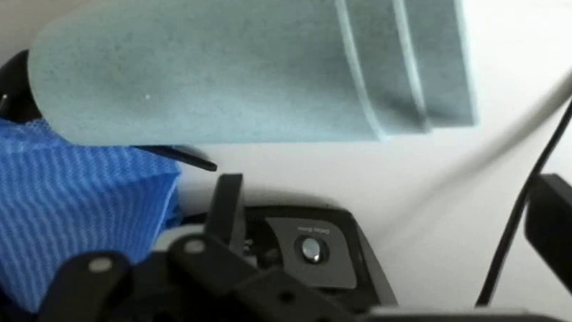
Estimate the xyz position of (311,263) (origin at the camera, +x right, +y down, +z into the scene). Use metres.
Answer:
(0.012, 0.050, 0.259)

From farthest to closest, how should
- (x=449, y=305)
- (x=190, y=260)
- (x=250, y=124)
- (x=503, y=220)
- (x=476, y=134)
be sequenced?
(x=449, y=305) > (x=503, y=220) > (x=476, y=134) > (x=250, y=124) > (x=190, y=260)

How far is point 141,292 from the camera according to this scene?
112 mm

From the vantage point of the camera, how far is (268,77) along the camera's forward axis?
0.162 m

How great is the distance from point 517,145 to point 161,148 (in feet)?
0.577

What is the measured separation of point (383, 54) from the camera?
0.145 m

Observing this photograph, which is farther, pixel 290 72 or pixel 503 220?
pixel 503 220

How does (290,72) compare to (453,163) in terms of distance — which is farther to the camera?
(453,163)

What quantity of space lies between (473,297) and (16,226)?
26.1 centimetres

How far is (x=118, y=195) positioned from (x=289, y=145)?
0.317ft

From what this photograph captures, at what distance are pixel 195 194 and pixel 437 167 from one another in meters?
0.129

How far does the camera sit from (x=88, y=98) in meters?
0.194

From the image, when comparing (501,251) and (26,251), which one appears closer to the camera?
(501,251)

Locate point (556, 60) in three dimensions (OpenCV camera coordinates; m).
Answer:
(0.122, -0.045, 0.235)

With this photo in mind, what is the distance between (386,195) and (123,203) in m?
0.141

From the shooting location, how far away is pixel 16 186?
0.278 meters

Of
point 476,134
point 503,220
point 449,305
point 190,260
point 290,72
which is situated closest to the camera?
point 190,260

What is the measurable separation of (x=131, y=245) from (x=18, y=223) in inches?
2.63

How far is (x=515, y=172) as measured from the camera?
10.56 inches

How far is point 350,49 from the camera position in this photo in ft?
0.482

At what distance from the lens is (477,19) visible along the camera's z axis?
22.9 centimetres

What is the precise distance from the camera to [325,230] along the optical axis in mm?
268

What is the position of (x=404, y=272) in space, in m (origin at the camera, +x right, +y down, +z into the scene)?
(0.069, 0.064, 0.308)
